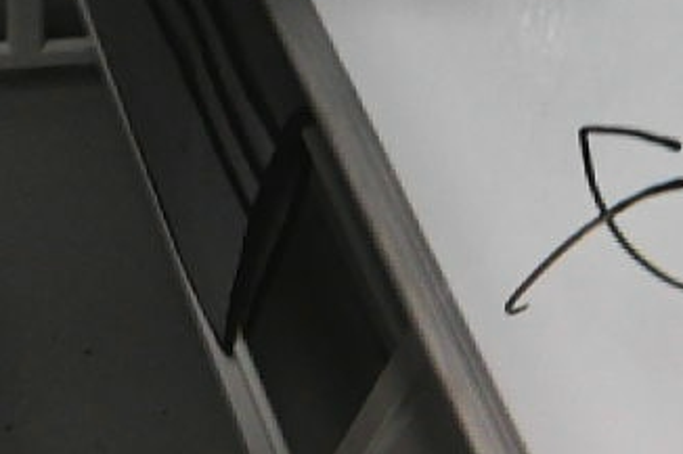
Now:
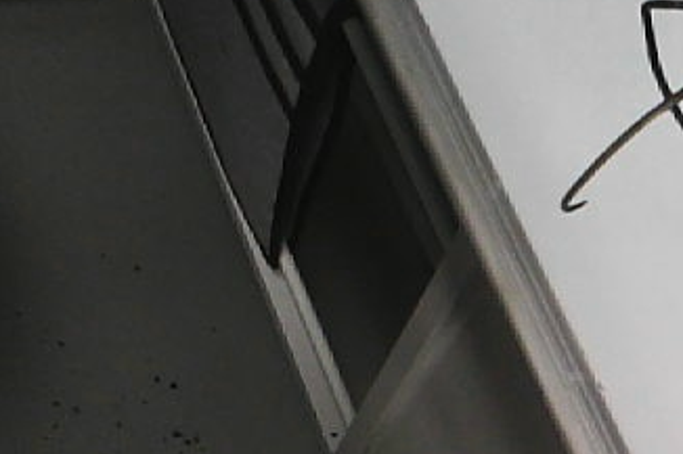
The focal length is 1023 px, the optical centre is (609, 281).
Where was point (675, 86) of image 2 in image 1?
[610, 203]
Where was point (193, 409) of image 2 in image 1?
out of view
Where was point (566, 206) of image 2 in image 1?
[510, 309]
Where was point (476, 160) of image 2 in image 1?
[427, 267]
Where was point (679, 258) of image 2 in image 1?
[614, 359]
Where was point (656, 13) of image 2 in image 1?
[592, 137]
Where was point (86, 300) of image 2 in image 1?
[36, 384]
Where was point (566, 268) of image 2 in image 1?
[511, 368]
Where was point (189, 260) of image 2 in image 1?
[141, 342]
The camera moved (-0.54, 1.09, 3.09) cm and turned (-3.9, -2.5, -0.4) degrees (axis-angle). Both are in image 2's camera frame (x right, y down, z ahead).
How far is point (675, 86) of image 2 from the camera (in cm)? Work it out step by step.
In image 1: (610, 203)
Lens distortion: small
With the camera's turn undone = (610, 203) rotated by (3.9, 2.5, 0.4) degrees = (656, 133)
Parallax in y = 133 - 86 = 47 px
Pixels from centre = 133 - 281 = -148 px
Depth = (focal length × move down - pixels from centre × move ahead) / parallax = (1023 × 1.09 - (-148) × 3.09) / 47 = (1115.07 - (-457.32)) / 47 = 1572.39 / 47 = 33.5 cm
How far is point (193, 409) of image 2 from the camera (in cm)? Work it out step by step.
In image 1: out of view, so can't triangulate
Estimated depth ≈ 113.3 cm
